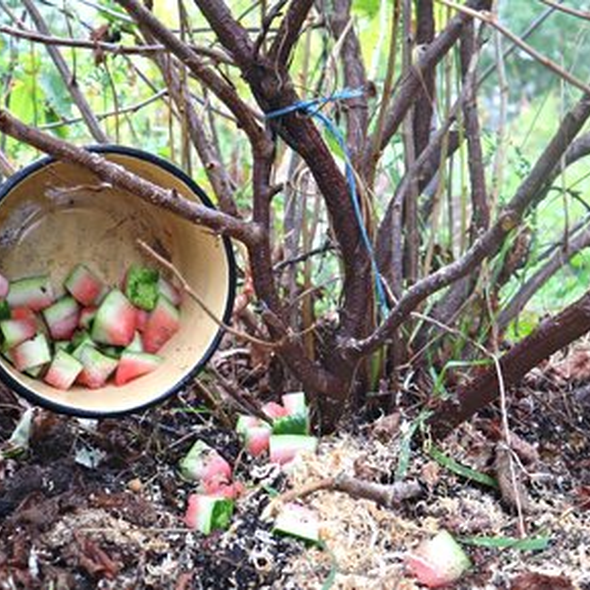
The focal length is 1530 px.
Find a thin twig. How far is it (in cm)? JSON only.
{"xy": [352, 490], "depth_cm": 98.1}
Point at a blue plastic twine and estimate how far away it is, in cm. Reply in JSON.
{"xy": [348, 166], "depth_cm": 105.1}
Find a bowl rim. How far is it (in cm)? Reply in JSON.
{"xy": [15, 380], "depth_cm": 100.9}
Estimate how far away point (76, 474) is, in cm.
106.7
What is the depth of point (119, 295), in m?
1.106
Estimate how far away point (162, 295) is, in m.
1.119
